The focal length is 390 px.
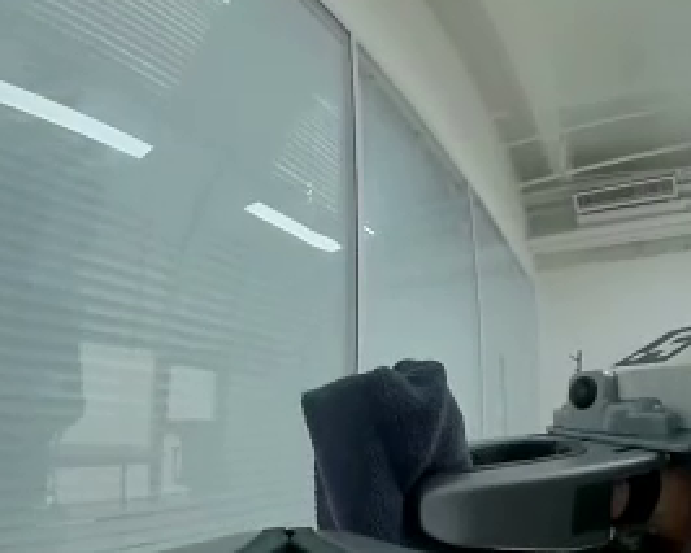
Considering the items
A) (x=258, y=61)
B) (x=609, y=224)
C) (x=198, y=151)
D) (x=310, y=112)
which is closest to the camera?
(x=198, y=151)

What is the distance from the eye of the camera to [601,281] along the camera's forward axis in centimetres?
329.1

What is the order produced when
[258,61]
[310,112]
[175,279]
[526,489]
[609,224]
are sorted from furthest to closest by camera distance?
[609,224], [310,112], [258,61], [175,279], [526,489]

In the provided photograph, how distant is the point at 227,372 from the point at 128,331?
181 millimetres

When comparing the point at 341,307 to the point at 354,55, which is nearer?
the point at 341,307

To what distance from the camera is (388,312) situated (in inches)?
41.98

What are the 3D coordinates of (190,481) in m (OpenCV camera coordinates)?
(-0.224, 0.302, 0.495)

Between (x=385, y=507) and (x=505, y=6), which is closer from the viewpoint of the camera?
(x=385, y=507)

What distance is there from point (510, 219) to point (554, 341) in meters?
1.262

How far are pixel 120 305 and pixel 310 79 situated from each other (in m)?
0.771

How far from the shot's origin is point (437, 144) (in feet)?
5.672

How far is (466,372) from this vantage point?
1.537 metres

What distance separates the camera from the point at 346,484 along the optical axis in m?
0.117

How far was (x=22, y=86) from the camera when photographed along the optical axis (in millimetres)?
399

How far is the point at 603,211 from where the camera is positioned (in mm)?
3093

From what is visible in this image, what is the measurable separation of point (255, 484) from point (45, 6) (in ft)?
2.757

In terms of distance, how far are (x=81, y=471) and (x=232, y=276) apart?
0.383 m

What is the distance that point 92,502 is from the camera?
37.2 centimetres

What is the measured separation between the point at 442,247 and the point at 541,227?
239.5 cm

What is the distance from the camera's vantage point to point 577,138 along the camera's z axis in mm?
2973

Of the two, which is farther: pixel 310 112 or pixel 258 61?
pixel 310 112

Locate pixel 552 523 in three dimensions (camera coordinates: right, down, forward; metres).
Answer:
(0.072, 0.079, 0.110)

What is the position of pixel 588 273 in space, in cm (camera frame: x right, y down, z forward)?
(220.0, -7.5, 337.9)
